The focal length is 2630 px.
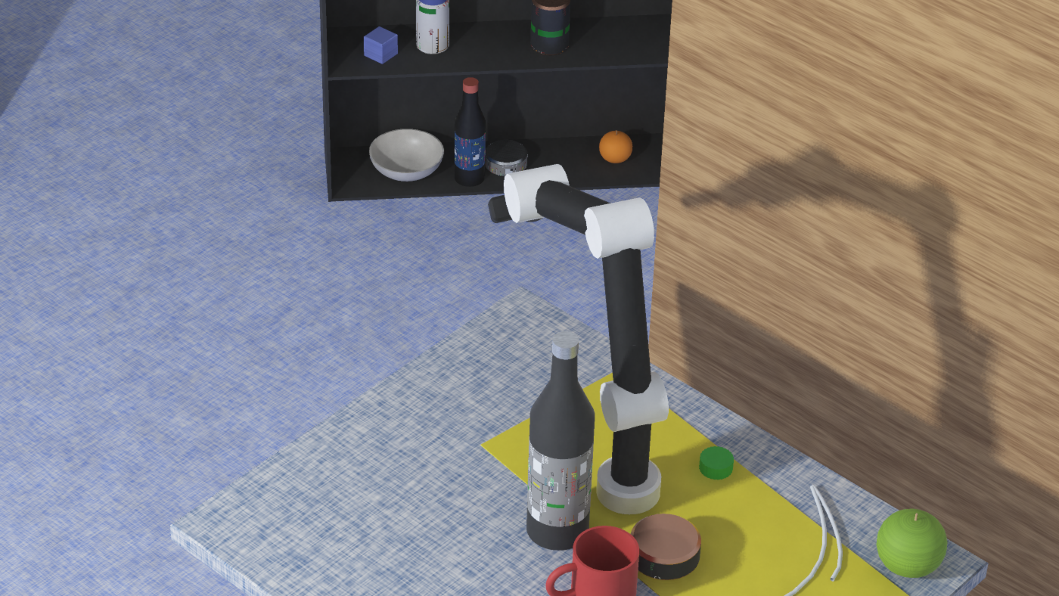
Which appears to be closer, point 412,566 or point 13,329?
point 412,566

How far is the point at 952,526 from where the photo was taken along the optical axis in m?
3.647

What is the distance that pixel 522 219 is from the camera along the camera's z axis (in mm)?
3146

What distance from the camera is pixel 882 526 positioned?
10.259 ft

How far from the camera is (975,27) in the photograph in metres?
3.189

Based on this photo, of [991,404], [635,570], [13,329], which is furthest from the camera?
[13,329]

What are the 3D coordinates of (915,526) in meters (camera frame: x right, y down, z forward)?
(0.456, 0.269, 3.101)

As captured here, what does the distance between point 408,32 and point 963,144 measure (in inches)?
78.31

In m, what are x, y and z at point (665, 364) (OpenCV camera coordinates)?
(0.202, 0.100, 3.919)

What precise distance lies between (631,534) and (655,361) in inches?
32.19

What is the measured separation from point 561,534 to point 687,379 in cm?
79.7

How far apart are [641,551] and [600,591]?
0.294 ft

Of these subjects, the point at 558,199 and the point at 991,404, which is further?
the point at 991,404

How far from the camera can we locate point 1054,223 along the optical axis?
3251 mm

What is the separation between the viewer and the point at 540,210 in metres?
3.134

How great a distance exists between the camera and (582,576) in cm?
305.1

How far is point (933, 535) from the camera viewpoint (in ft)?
10.165
